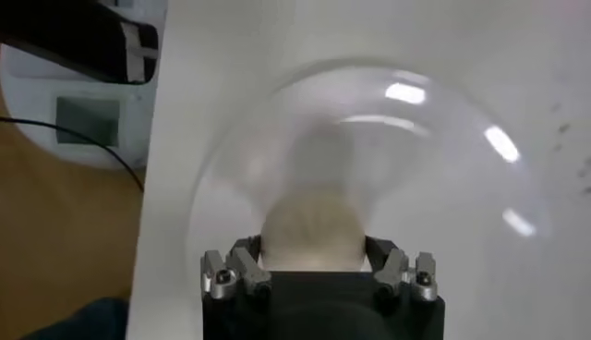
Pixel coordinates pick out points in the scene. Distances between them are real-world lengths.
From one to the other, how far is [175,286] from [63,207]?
3.411ft

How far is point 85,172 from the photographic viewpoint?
41.55 inches

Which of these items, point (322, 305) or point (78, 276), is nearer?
point (322, 305)

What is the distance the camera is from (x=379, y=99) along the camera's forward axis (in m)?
0.283

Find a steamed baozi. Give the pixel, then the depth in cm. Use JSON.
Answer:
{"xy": [311, 231], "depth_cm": 23.2}

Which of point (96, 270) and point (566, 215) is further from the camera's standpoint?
point (96, 270)

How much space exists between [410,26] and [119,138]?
0.791 m

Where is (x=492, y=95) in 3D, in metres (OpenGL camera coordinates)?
(0.190, 0.076, -0.298)

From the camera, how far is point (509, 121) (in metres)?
0.295

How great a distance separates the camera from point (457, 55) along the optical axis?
302mm

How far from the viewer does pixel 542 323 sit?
27.7cm

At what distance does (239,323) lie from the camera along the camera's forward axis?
127mm

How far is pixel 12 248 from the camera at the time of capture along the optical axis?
1032 millimetres

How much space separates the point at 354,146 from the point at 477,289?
0.567 feet

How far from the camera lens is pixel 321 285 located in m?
0.152

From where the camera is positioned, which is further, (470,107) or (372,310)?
(470,107)

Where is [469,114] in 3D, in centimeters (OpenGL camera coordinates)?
(15.7, 5.5, -27.9)

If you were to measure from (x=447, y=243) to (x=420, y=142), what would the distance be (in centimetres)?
9.6
